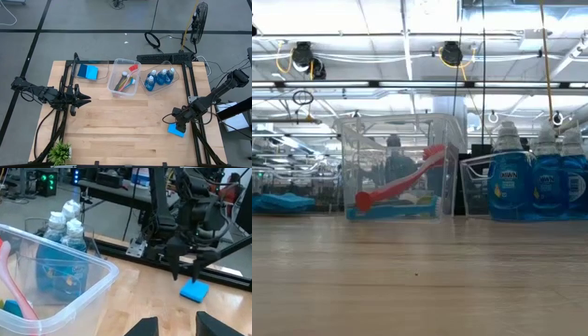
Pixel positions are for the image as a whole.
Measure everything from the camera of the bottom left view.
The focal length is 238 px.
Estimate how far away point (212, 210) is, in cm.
55.1
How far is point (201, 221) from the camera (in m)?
0.560
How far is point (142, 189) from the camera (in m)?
1.235
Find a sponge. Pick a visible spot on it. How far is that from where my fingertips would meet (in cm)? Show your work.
Where the fingertips would meet: pixel (174, 320), depth: about 11.0 cm
Sponge: pixel (194, 291), depth: about 65.9 cm
Ahead = object depth - fingertip depth = 65.9 - 11.0 = 54.9 cm
Right of the fingertips: about 10.7 cm
Down from the fingertips: about 1.6 cm
Straight-line distance = sqrt(ahead^2 + right^2 + down^2) = sqrt(54.9^2 + 10.7^2 + 1.6^2) = 56.0 cm
